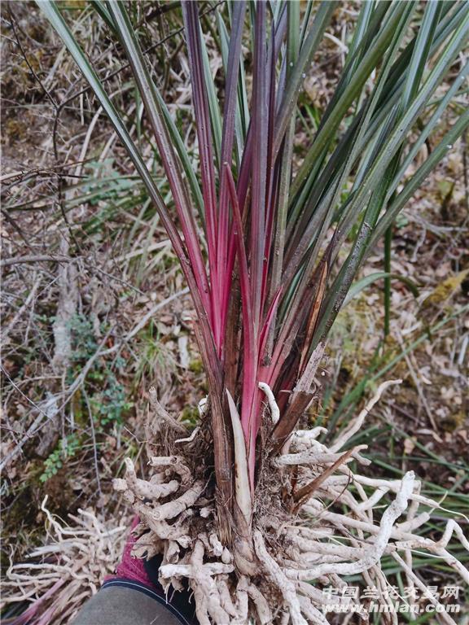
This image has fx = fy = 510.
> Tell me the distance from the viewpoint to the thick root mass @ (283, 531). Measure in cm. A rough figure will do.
29 cm.
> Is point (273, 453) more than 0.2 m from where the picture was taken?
Yes.
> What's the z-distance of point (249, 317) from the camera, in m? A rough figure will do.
0.26 m.
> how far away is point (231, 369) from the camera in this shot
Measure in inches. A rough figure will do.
11 in.
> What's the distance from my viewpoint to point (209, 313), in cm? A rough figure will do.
28 cm.
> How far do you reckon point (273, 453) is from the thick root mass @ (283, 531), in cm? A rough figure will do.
4 cm.
